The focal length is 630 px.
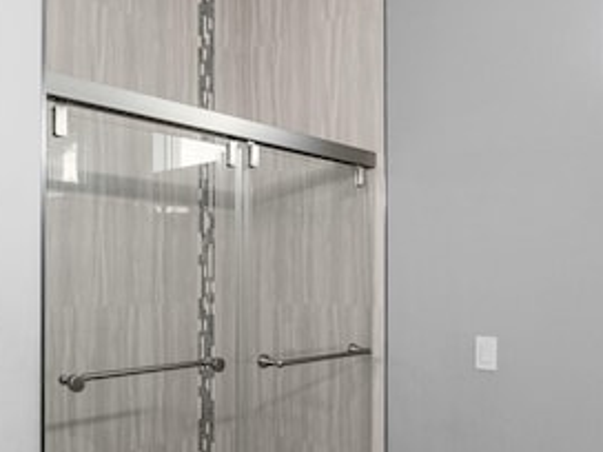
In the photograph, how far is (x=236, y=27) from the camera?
122 inches

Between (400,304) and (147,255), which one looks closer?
(147,255)

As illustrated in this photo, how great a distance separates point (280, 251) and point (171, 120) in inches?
27.6

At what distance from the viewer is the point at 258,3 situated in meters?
3.08

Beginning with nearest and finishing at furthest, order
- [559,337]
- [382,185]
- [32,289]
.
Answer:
[32,289]
[559,337]
[382,185]

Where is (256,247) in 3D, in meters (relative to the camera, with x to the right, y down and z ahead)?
(-0.18, 0.08, 2.20)

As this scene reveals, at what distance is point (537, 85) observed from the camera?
2268 millimetres

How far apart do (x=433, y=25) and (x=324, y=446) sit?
1644 millimetres

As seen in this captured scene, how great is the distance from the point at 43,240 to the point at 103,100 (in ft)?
1.48

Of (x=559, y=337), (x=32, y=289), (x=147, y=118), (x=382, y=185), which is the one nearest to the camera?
(x=32, y=289)

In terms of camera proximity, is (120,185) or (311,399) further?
(311,399)

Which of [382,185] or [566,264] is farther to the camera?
[382,185]

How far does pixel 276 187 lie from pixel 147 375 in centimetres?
81

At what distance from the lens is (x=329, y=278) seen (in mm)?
2501

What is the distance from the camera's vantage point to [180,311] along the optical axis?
2.09 meters

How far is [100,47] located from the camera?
250 centimetres

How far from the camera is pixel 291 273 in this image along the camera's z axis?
2.37 meters

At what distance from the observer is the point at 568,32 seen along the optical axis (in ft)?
7.30

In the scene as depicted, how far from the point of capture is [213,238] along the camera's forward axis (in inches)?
83.4

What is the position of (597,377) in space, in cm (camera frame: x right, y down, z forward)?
(86, 47, 209)

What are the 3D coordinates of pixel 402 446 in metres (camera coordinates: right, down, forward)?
(0.36, 0.86, 2.47)

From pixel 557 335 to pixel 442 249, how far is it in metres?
0.48

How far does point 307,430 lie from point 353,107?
52.0 inches
